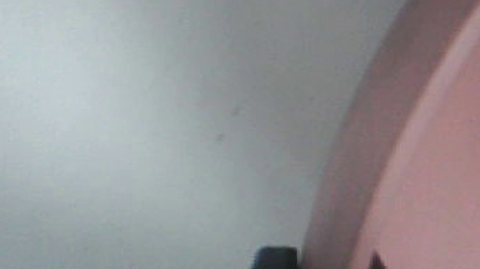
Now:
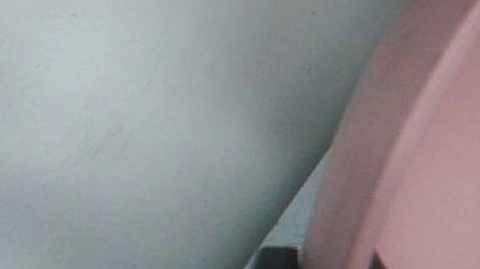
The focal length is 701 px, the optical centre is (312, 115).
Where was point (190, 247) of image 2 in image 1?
out of view
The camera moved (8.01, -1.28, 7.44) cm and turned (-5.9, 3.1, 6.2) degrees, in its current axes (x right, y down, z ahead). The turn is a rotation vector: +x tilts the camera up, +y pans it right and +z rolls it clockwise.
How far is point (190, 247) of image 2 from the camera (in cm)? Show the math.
Same point in image 1: out of view, so can't triangulate
Depth by eye ≈ 23.5 cm
